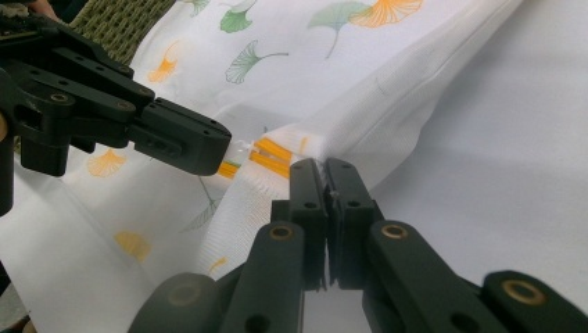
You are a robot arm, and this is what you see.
pixel 289,117 observed depth (cm): 22.0
pixel 45,315 observed depth (cm): 25.9
pixel 137,261 observed depth (cm): 23.2
pixel 529,35 observed depth (cm): 16.4
pixel 515,108 observed depth (cm): 15.1
pixel 415,218 observed depth (cm): 15.1
